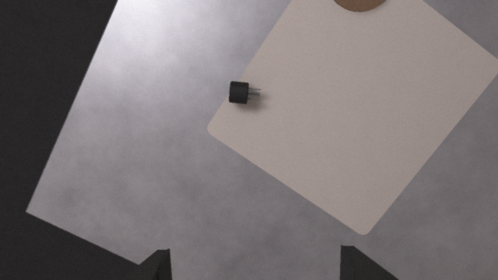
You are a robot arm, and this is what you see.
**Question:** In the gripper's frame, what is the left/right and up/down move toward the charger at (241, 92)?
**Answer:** left 1.3 cm; up 4.7 cm

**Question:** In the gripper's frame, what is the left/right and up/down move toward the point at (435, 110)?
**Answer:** right 24.4 cm; up 2.2 cm

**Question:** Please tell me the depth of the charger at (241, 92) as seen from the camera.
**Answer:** roughly 40.9 cm

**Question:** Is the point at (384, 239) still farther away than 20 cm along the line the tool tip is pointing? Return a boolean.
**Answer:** true

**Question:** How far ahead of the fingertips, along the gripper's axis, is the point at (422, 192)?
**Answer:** roughly 33.3 cm

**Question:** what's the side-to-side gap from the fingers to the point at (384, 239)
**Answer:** right 19.0 cm

